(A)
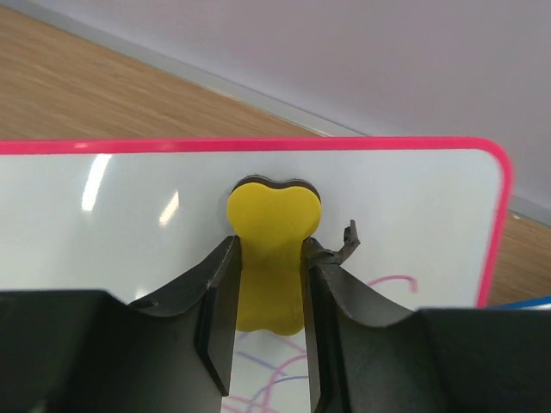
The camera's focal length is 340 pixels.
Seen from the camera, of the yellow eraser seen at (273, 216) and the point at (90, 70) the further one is the point at (90, 70).
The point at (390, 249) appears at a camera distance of 16.8 cm.
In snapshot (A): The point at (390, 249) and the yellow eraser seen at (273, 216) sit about 7.0 cm from each other.
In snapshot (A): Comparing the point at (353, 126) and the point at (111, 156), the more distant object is the point at (353, 126).
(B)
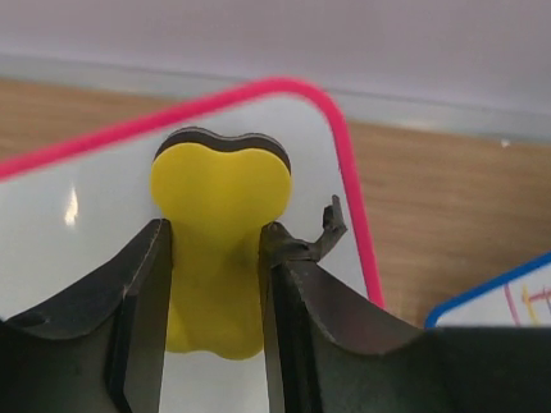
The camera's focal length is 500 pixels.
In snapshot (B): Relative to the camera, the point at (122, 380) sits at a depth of 7.0 cm.
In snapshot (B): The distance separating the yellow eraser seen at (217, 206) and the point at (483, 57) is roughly 29.8 cm.
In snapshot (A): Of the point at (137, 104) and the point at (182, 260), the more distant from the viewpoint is the point at (137, 104).
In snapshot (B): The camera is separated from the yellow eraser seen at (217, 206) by 13.6 cm.
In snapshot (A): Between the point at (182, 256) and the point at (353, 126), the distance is 31.4 cm.
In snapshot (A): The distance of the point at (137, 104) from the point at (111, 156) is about 26.7 cm.
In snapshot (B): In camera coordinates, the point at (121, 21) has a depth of 36.6 cm.
